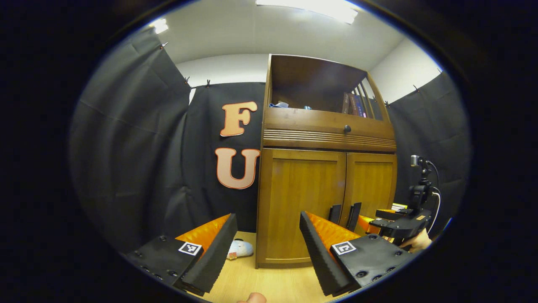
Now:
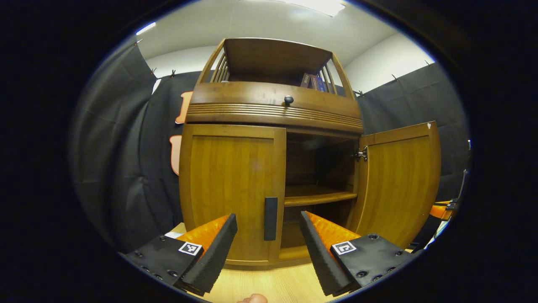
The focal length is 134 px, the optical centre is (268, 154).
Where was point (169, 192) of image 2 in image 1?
[211, 200]
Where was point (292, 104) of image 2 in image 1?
[349, 132]
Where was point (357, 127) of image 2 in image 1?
[393, 147]
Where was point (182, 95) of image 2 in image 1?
[224, 107]
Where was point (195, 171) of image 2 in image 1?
[276, 188]
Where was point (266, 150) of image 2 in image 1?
[332, 170]
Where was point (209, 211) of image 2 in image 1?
[284, 220]
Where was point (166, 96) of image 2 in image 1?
[205, 107]
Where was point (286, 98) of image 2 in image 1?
[345, 127]
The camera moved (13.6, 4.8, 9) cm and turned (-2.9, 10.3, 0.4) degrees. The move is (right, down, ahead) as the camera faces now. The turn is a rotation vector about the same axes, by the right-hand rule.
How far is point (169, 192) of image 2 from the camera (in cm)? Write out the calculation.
In image 1: (211, 200)
Lens distortion: too large to triangulate
Depth by eye ~ 75.2 cm
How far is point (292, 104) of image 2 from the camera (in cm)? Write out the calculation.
In image 1: (349, 132)
Lens distortion: too large to triangulate
Depth by eye ~ 34.9 cm
